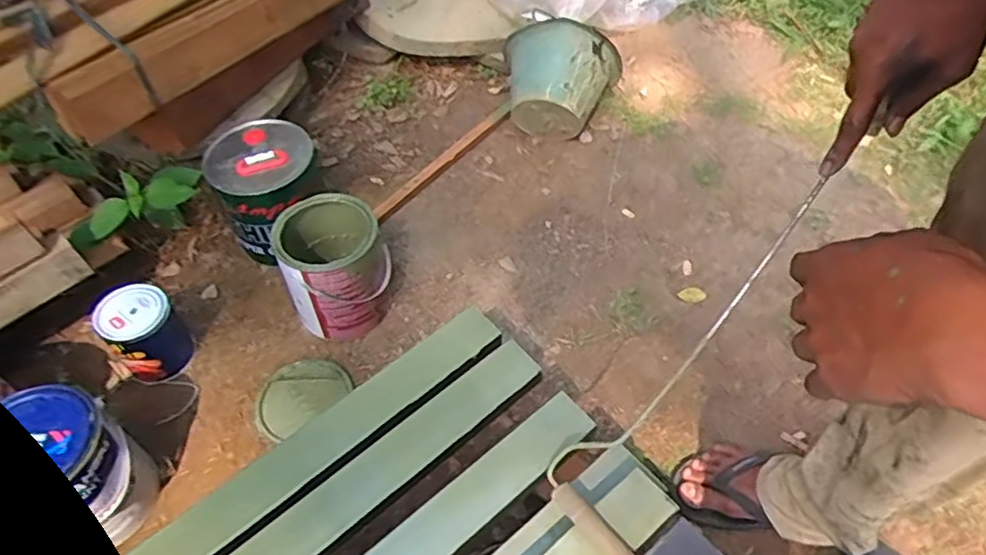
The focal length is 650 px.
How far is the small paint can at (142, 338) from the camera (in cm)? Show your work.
Endpoints: (110, 290), (183, 370)
Actual span ~ 17.4 cm
Span in pixels = sqrt((183 - 110)**2 + (370 - 290)**2) = 108 px
Depth = focal length * actual span / span in pixels = 650 * 17.4 / 108 = 104.7 cm
